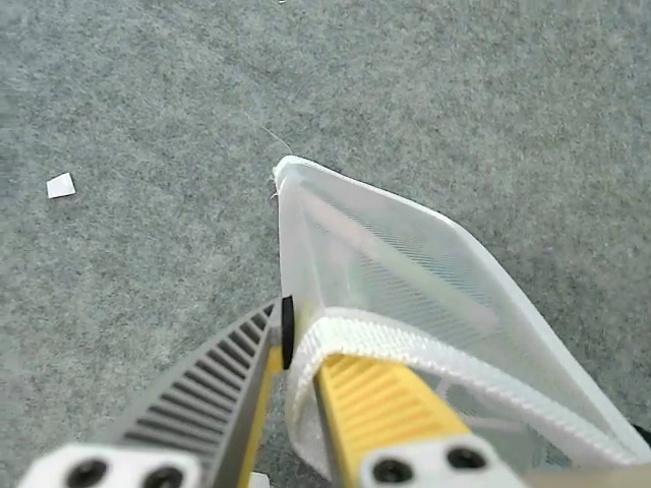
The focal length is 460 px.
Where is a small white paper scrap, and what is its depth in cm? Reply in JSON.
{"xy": [61, 184], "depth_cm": 27.4}
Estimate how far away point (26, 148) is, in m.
0.273
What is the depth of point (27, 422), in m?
0.260
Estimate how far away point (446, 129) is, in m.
0.316
